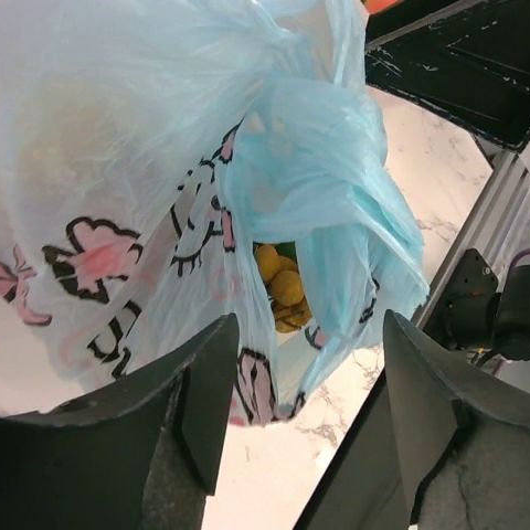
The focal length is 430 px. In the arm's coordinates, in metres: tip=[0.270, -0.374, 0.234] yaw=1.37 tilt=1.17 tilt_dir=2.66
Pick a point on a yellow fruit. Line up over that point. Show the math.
Yellow fruit: at (286, 286)
Spot straight below the gripper: (273, 325)
Error right in the image: about 0.057 m
Error up in the image: about 0.034 m
Image right, in the arm's axes = (cos(yaw), sin(yaw)) = (cos(1.37), sin(1.37)) = (0.199, 0.980)
Image up, in the arm's axes = (-sin(yaw), cos(yaw)) = (-0.980, 0.199)
Move = error right * image right + error up * image up = 0.057 * (0.199, 0.980) + 0.034 * (-0.980, 0.199) = (-0.022, 0.063) m
Goal = tip + move = (0.270, -0.374) + (-0.022, 0.063) = (0.248, -0.311) m
Length of the move = sqrt((-0.022)^2 + 0.063^2) = 0.067 m
Lined up before the move (within 0.02 m)? 0.067 >= 0.02, so no
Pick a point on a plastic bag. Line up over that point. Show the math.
Plastic bag: at (141, 138)
Spot straight below the gripper: (273, 325)
Error right in the image: about -0.053 m
Error up in the image: about 0.070 m
Image right, in the arm's axes = (cos(yaw), sin(yaw)) = (cos(1.37), sin(1.37)) = (0.199, 0.980)
Image up, in the arm's axes = (-sin(yaw), cos(yaw)) = (-0.980, 0.199)
Move = error right * image right + error up * image up = -0.053 * (0.199, 0.980) + 0.070 * (-0.980, 0.199) = (-0.079, -0.038) m
Goal = tip + move = (0.270, -0.374) + (-0.079, -0.038) = (0.191, -0.412) m
Length of the move = sqrt((-0.079)^2 + (-0.038)^2) = 0.088 m
Lined up before the move (within 0.02 m)? 0.088 >= 0.02, so no
